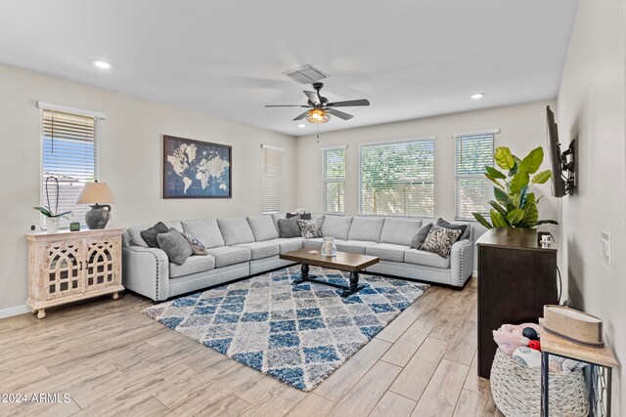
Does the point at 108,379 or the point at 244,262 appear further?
the point at 244,262

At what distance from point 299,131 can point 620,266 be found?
6.01 meters

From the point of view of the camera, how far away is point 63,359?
2482mm

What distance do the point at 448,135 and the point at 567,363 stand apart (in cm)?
432

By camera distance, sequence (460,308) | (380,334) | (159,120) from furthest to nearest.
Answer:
(159,120)
(460,308)
(380,334)

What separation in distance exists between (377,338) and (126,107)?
14.0ft

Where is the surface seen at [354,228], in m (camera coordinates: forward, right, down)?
(5.98, 0.78, 0.37)

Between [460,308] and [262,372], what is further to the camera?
[460,308]

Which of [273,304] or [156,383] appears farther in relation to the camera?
[273,304]

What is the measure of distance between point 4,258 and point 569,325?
4784 millimetres

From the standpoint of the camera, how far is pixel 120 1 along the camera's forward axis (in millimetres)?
2246

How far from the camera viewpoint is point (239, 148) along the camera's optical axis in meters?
5.95

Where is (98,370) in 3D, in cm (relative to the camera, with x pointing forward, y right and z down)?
(233, -156, 118)

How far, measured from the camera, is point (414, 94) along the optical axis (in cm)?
426

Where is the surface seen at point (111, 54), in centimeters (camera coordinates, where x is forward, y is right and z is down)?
(307, -193, -148)

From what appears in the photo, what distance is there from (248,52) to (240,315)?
8.56 ft

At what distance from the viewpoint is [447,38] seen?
276 cm

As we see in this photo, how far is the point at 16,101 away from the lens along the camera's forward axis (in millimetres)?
3426

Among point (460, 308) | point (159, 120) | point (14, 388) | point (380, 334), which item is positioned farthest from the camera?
point (159, 120)

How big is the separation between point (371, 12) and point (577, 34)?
5.01 feet

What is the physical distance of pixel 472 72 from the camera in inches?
138

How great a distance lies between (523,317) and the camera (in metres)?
2.06

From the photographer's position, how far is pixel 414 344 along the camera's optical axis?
2.74m
